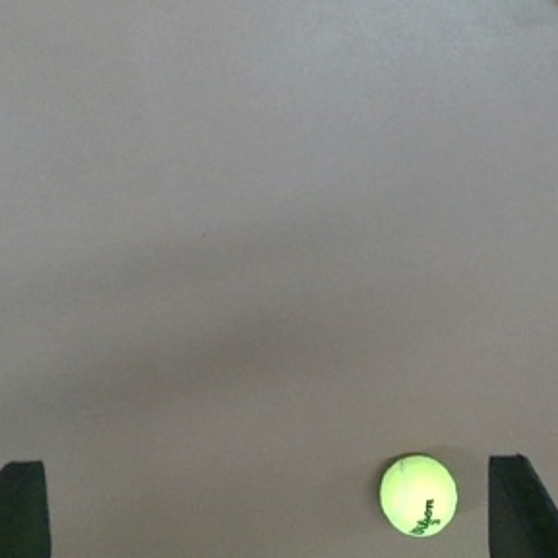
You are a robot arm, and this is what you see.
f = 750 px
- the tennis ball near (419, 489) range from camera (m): 0.645
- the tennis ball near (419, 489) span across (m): 0.066
